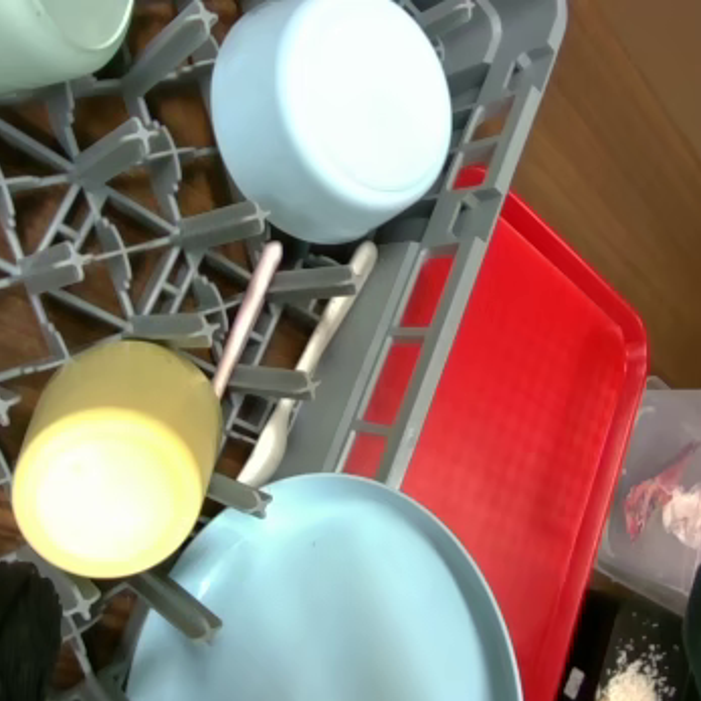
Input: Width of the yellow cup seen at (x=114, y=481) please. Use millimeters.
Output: 58 mm
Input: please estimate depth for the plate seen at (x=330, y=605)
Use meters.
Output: 0.285 m
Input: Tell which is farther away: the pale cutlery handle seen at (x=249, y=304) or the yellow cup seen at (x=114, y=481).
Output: the pale cutlery handle
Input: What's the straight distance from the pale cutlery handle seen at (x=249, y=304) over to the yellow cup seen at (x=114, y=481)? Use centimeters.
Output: 13.4 cm
